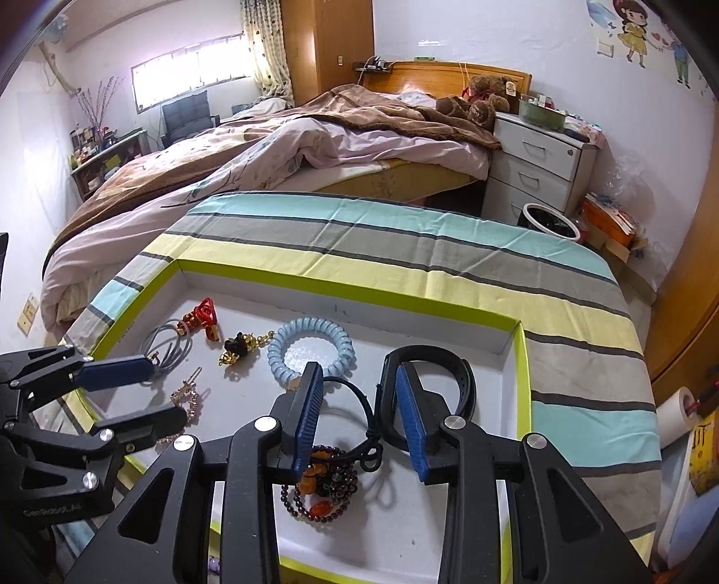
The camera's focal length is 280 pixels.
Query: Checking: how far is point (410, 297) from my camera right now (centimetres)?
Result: Its depth is about 16.4 centimetres.
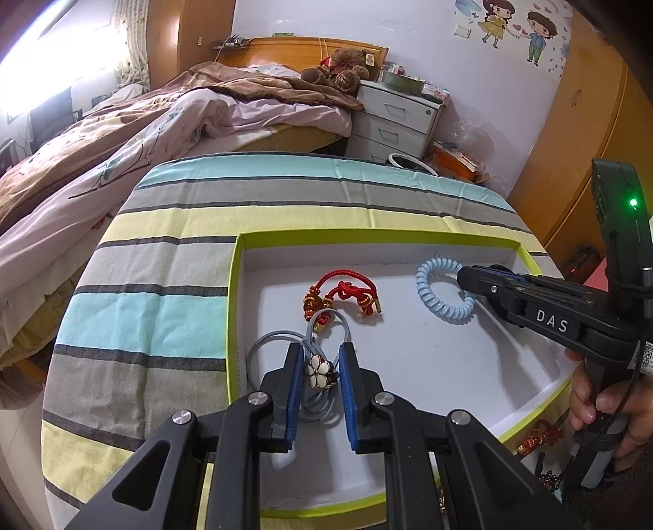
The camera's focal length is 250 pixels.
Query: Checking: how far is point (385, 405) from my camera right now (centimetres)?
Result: Its depth is about 7.5 centimetres.
